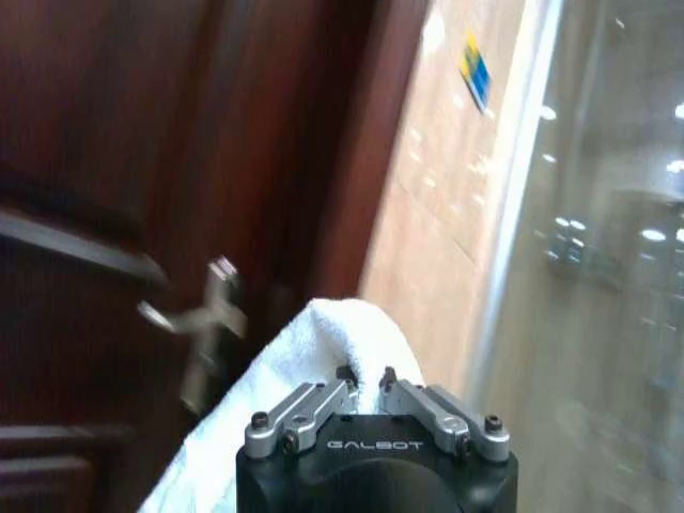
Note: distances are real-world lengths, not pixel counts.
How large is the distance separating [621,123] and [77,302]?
1.081m

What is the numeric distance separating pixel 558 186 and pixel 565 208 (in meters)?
0.047

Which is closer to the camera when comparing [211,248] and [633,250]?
[211,248]

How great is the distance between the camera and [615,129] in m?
0.834

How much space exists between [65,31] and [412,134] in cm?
41.2

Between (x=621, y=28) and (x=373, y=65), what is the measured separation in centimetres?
78.1

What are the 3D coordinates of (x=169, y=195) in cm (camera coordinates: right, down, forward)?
(-20.1, -5.4, 38.8)

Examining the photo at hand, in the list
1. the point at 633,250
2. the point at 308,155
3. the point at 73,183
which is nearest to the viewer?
the point at 73,183

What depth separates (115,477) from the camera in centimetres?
38.3

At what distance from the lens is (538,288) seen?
2.776 feet

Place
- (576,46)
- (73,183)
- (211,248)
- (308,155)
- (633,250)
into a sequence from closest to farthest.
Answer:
(73,183), (211,248), (308,155), (633,250), (576,46)

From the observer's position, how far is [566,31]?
0.899 metres

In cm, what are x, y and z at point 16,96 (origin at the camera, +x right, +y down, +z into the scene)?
(-28.3, -10.4, 29.5)

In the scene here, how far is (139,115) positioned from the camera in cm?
35.8

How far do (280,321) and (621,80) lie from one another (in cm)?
92.9

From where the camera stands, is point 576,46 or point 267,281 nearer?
point 267,281

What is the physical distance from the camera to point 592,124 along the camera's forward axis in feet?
2.801

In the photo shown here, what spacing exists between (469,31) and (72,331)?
0.655 m

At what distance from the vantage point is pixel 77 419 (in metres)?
0.352

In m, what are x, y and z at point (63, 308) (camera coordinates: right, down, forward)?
(-0.275, 0.035, 0.332)

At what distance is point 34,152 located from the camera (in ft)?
1.007

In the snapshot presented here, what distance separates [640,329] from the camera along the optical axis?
0.709m

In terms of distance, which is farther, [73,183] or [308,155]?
[308,155]
